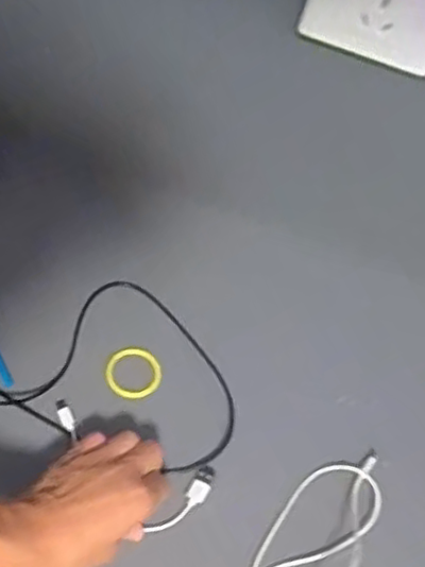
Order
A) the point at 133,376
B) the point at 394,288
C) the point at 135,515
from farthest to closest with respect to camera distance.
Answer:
the point at 394,288, the point at 133,376, the point at 135,515

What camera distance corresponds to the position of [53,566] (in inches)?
15.56

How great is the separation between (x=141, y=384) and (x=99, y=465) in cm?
10.6

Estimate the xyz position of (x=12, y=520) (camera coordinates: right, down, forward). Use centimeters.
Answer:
(-11.6, 13.7, 38.5)

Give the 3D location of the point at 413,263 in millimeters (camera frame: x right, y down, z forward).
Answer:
(176, -15, 654)

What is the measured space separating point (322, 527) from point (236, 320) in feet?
0.726

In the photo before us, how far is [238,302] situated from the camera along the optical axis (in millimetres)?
665

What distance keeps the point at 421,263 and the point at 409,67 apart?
0.228 m

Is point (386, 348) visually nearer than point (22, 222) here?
No

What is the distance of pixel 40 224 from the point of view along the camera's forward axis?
602 mm

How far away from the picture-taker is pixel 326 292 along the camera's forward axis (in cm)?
66.7

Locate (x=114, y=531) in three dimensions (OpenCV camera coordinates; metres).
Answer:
(-0.061, 0.156, 0.425)

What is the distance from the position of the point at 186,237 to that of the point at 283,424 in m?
0.207

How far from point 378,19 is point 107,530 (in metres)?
0.347

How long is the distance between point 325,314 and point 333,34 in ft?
0.909

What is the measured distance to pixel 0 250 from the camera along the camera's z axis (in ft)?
1.935

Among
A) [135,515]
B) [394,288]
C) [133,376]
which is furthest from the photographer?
[394,288]

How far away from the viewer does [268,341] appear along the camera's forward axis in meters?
0.676

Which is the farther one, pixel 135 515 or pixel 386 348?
pixel 386 348

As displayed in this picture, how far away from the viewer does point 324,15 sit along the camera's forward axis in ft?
1.499

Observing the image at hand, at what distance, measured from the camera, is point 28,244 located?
0.595 m

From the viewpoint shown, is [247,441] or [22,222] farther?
[247,441]

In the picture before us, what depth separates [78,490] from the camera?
0.426 meters
